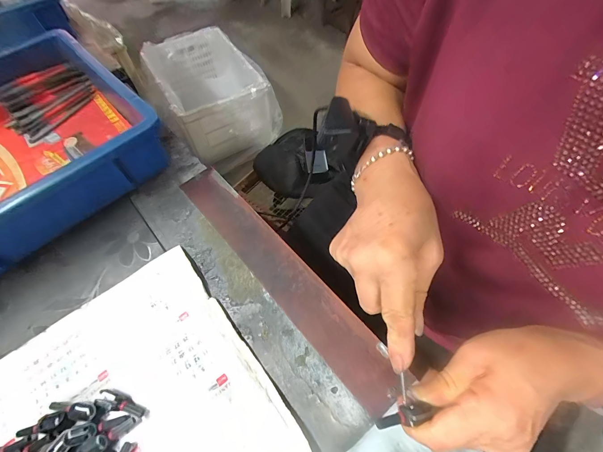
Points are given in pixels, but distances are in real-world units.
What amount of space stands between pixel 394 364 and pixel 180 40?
4.901 feet

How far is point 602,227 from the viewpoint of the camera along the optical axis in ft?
0.598

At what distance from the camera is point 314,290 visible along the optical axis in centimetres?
29.6

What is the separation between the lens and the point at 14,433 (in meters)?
0.247

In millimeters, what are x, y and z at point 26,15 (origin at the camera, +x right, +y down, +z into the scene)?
(-468, -358, 504)

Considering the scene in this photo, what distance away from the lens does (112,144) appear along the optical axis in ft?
0.995

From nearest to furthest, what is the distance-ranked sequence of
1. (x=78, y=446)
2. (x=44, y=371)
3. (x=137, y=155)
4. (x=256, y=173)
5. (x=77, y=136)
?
(x=78, y=446), (x=44, y=371), (x=137, y=155), (x=77, y=136), (x=256, y=173)

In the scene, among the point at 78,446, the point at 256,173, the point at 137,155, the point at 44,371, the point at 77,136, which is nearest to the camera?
the point at 78,446

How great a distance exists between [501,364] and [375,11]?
29.4cm

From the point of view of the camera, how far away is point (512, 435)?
17.6 centimetres

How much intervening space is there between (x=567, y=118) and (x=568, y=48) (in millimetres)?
38

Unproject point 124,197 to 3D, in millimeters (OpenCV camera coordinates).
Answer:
(-216, -34, 361)

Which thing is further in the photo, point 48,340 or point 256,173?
point 256,173

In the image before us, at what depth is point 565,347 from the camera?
0.655ft

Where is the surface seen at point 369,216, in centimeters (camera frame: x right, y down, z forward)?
(5.1, -0.7, 22.3)

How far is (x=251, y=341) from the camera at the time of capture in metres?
0.279

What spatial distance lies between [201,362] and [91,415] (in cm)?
9.2

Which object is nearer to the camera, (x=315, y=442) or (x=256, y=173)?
(x=315, y=442)

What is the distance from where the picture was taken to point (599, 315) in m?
0.188

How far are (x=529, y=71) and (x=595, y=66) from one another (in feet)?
0.093

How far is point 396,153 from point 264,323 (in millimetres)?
196

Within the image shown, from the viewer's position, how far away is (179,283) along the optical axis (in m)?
0.304

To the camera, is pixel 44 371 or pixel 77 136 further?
pixel 77 136
